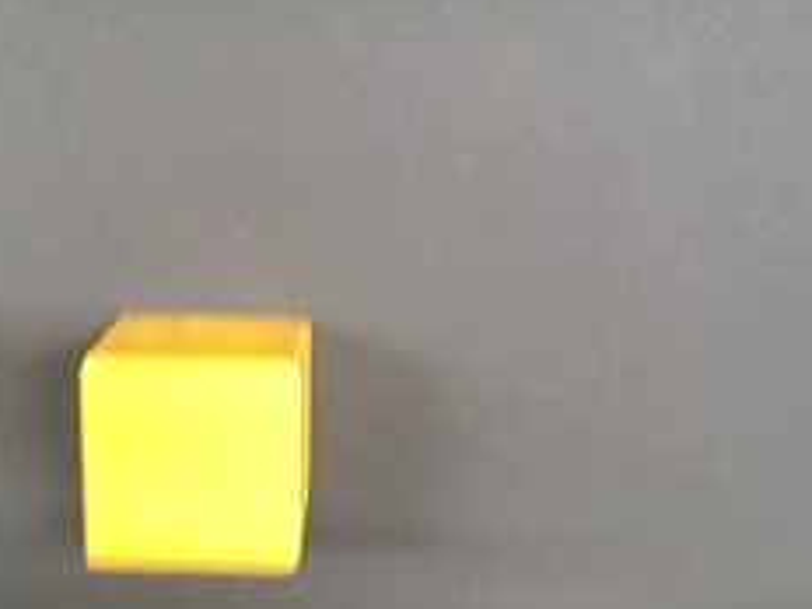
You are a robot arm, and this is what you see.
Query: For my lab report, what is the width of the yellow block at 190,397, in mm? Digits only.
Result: 49
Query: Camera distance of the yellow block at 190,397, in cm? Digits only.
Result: 28.9
